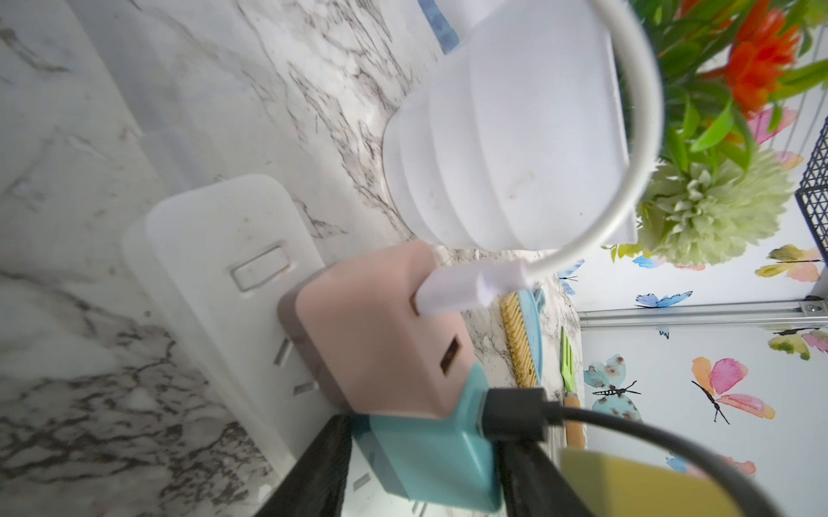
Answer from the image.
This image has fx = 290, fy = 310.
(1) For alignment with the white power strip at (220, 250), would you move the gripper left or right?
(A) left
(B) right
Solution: A
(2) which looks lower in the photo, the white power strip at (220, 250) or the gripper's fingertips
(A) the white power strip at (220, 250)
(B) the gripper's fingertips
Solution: B
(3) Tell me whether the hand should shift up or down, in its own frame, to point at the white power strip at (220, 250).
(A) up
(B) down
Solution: A
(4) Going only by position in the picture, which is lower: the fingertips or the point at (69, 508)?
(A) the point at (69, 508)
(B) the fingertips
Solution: A
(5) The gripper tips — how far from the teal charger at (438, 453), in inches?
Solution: 0.6 inches
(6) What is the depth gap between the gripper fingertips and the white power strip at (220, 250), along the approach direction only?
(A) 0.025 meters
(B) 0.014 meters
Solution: A
